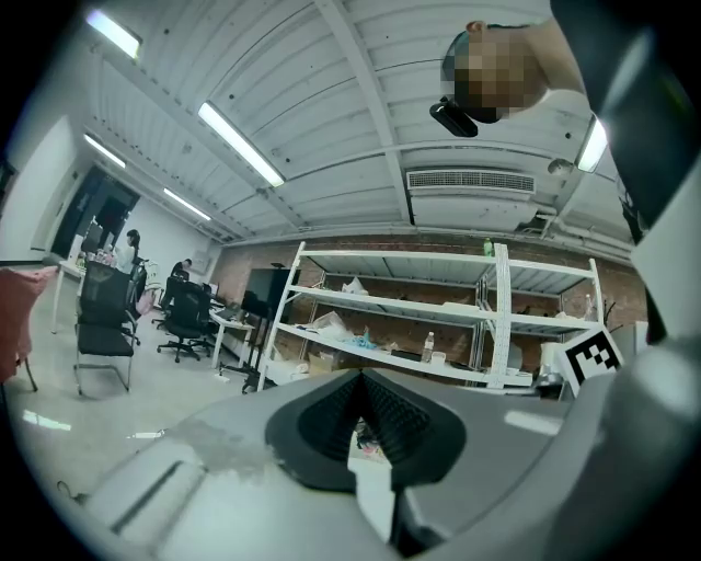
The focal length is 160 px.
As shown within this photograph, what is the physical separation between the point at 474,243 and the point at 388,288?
1.133m

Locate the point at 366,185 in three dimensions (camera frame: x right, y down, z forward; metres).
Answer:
(0.156, -1.181, 1.818)

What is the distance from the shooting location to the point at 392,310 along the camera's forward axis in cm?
158.5

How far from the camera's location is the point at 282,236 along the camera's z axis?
9.195 feet

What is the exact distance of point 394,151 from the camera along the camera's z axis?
1148mm

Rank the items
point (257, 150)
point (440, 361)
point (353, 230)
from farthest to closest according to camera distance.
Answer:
1. point (353, 230)
2. point (257, 150)
3. point (440, 361)

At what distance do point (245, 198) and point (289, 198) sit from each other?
970 millimetres

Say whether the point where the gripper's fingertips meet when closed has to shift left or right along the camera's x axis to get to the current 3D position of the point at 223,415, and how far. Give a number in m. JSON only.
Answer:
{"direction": "left", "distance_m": 0.071}

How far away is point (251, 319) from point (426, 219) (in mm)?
2957

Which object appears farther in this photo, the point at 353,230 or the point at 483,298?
the point at 353,230

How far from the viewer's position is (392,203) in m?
1.974

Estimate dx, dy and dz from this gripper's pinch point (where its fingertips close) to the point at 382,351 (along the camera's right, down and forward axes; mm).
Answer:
(228, 493, 1148)

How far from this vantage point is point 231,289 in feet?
10.410

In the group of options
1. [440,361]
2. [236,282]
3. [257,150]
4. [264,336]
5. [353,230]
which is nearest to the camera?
[440,361]

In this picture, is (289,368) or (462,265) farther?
(289,368)

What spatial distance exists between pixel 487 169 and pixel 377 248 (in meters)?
1.512

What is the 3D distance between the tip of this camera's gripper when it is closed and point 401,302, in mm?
1085

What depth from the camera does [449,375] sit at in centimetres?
86.2

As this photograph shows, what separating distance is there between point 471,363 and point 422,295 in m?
0.819

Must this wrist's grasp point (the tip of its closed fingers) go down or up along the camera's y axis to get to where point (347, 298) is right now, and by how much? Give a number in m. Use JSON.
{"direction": "down", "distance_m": 0.072}

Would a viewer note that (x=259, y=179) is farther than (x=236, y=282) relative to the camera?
No

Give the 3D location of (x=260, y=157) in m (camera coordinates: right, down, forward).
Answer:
(-0.883, -1.195, 1.211)

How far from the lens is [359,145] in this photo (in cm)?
133.4

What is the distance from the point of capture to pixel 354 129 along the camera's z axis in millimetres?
1190

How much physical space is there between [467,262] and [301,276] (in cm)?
211.5

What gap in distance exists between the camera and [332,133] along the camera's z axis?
4.095 feet

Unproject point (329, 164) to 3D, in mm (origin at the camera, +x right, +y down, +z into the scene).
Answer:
(-261, -1274, 1538)
